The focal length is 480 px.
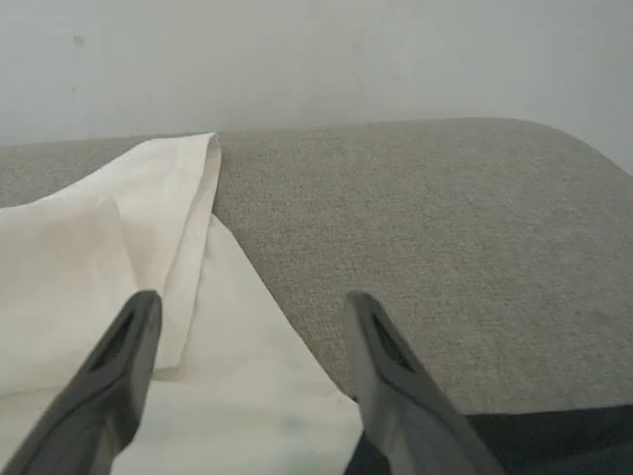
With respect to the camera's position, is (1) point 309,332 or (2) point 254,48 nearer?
(1) point 309,332

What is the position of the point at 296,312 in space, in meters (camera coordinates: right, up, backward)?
(-0.010, -0.035, -0.221)

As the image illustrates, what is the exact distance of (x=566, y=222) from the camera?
0.307 m

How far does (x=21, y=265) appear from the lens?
0.191 meters

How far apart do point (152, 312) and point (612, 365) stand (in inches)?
8.12

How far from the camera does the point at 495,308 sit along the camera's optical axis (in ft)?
0.781

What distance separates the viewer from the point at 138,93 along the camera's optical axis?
0.465m

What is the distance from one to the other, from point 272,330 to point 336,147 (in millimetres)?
190

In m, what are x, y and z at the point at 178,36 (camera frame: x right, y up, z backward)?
(-0.129, 0.186, -0.437)

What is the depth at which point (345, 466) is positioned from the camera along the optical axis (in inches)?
6.57

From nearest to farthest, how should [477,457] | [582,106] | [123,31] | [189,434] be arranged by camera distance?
1. [477,457]
2. [189,434]
3. [123,31]
4. [582,106]

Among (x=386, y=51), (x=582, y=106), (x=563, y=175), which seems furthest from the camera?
(x=582, y=106)

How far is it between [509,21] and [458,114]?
0.320 feet

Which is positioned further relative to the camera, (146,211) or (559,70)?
(559,70)

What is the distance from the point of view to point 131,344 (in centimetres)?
8.4

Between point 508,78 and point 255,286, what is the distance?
16.19 inches

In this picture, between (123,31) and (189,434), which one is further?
(123,31)

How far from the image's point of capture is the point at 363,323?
0.103 m

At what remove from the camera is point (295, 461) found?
0.550 ft

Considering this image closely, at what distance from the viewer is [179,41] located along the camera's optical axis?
0.440 m

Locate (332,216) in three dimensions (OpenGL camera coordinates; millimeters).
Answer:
(8, 12, -285)

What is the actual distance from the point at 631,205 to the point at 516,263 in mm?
129

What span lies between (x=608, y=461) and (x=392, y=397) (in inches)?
5.44
